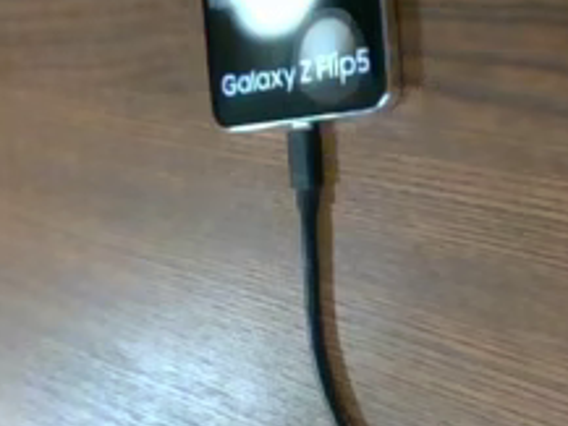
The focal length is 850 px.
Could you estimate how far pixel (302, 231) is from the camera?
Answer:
27.1 cm.
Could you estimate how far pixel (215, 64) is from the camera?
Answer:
27.7 cm.
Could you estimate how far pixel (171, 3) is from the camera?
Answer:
30.5 cm.
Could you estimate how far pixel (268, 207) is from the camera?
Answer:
28.1 cm.
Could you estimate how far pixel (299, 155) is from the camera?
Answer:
26.2 cm.
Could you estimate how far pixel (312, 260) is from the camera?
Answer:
26.8 cm.
